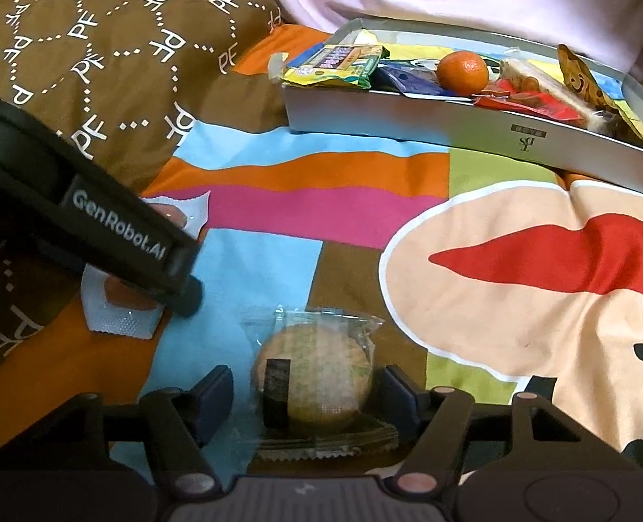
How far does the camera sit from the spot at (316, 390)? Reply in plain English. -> The distance between the lens and the spot at (316, 390) is 12 centimetres.
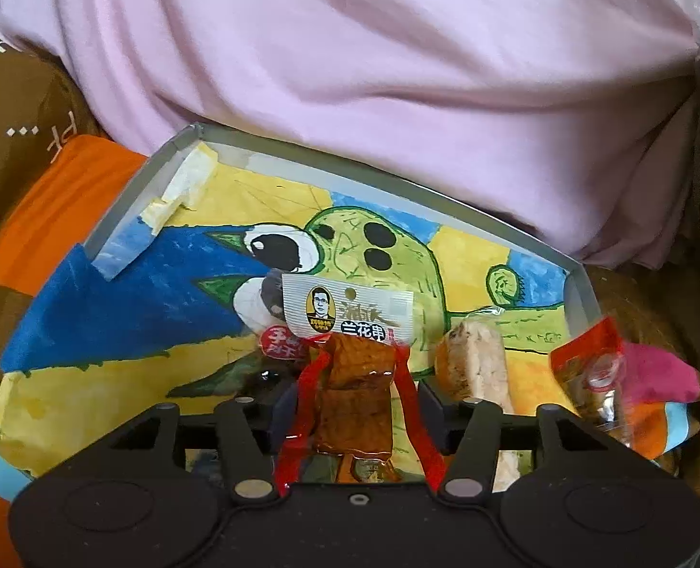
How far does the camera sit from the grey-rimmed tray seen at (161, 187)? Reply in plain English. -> The distance between the lens and the grey-rimmed tray seen at (161, 187) is 21 centimetres.
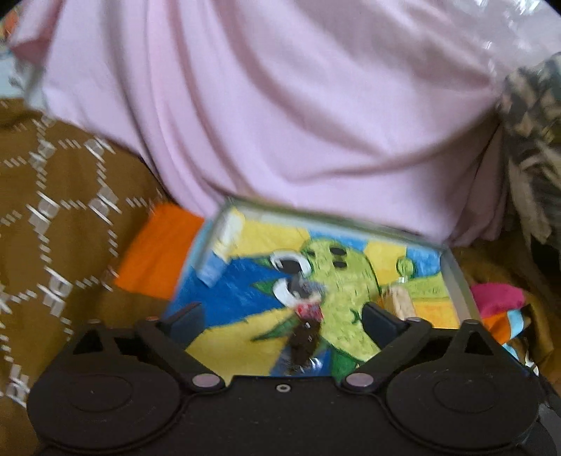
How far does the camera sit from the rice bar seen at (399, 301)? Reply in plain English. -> The distance between the lens and the rice bar seen at (399, 301) is 26 centimetres.
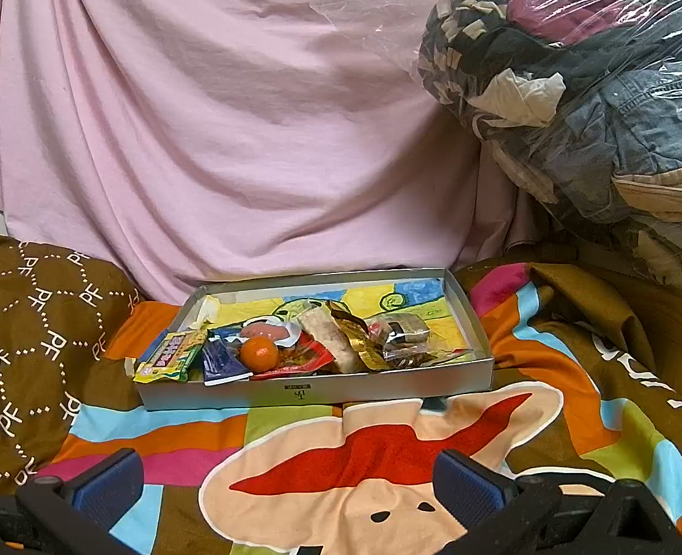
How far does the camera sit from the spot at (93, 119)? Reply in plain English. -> The distance between the lens and the spot at (93, 119) is 60 centimetres.
